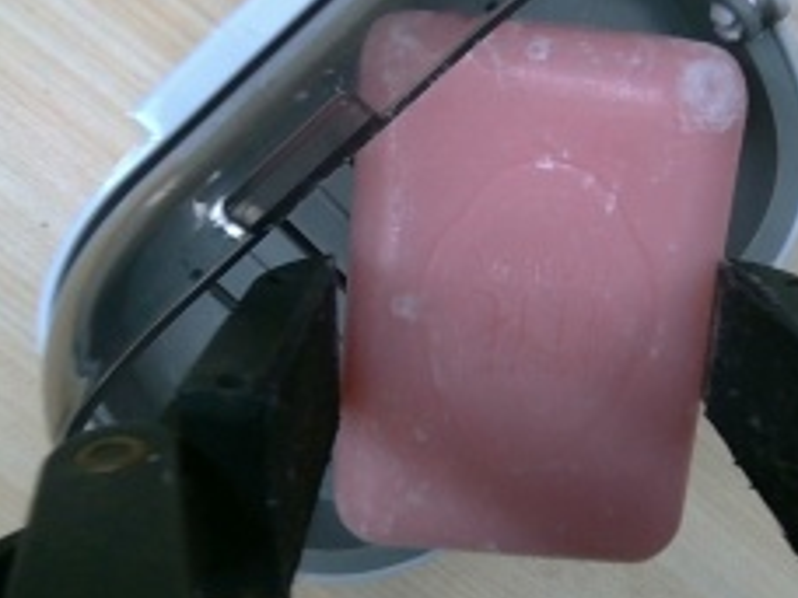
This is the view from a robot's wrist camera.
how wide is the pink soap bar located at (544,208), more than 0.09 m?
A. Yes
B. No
B
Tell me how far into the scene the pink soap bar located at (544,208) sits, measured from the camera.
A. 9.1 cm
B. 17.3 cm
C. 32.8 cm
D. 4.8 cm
A
